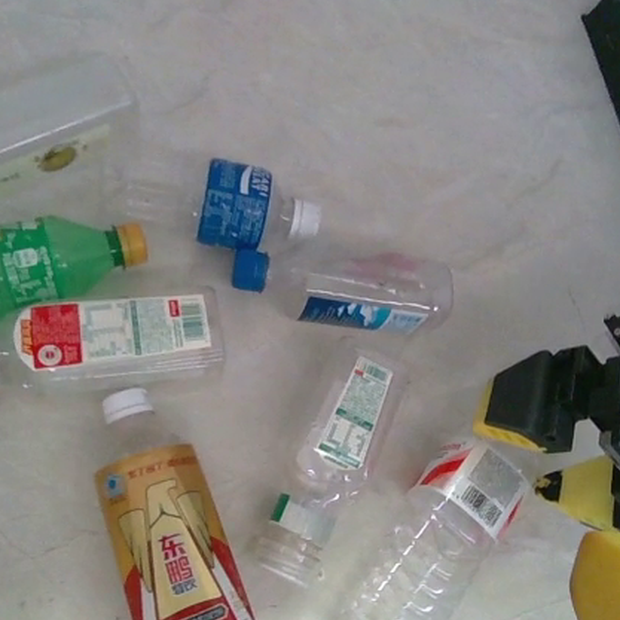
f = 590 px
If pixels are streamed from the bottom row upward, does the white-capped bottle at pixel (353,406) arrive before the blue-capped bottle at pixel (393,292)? Yes.
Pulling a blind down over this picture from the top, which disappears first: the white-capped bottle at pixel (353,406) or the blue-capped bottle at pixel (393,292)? The blue-capped bottle.
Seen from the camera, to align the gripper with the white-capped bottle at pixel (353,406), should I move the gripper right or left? Right.
